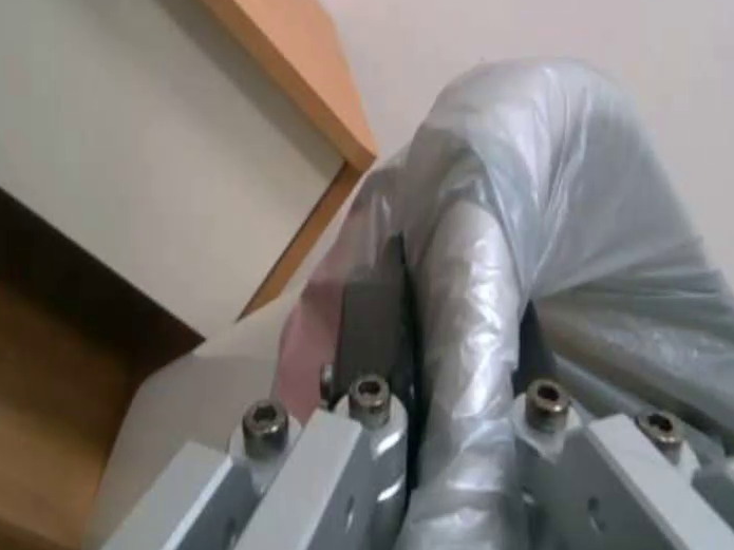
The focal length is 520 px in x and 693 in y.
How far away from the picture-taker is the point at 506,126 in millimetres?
123

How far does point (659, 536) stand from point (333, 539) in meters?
0.046

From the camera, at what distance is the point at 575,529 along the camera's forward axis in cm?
8.7

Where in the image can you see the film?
(470, 315)

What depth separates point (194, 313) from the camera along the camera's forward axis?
35.7 cm

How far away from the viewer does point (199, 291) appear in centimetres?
35.2

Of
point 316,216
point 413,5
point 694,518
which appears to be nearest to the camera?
point 694,518

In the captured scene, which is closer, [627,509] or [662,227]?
[627,509]

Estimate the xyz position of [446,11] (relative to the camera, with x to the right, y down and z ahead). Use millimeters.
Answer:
(98, -243, 628)

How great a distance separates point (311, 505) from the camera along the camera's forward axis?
0.075 metres

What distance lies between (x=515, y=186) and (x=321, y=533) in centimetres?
7.6

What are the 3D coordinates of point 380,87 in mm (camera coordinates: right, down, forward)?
(18, -177, 648)

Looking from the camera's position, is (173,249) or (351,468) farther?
(173,249)

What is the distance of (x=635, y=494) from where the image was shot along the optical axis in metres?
0.073

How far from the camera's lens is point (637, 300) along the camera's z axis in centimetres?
16.1

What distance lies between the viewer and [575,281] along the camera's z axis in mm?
156

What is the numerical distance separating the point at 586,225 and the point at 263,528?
0.116 metres

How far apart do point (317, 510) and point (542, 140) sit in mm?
92
